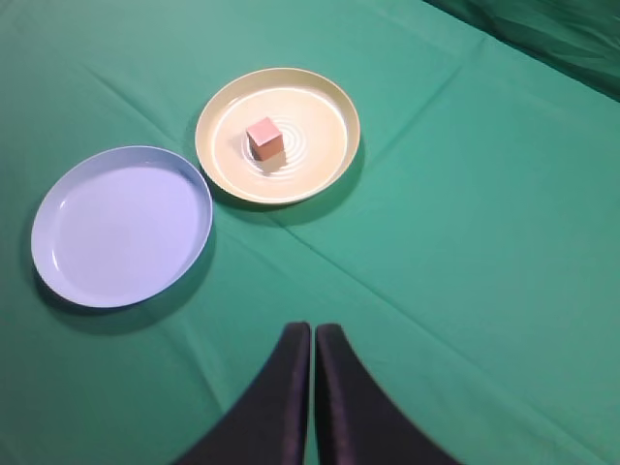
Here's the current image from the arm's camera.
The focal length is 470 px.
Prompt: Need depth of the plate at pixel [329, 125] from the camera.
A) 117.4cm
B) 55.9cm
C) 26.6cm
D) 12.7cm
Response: B

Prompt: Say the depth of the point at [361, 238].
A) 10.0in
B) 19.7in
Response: B

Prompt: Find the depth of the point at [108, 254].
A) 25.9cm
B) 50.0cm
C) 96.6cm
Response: B

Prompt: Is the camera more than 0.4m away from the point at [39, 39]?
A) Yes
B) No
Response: A

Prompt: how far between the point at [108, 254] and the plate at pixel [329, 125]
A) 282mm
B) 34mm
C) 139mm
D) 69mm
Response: A

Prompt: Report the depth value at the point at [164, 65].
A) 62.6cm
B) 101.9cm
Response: A

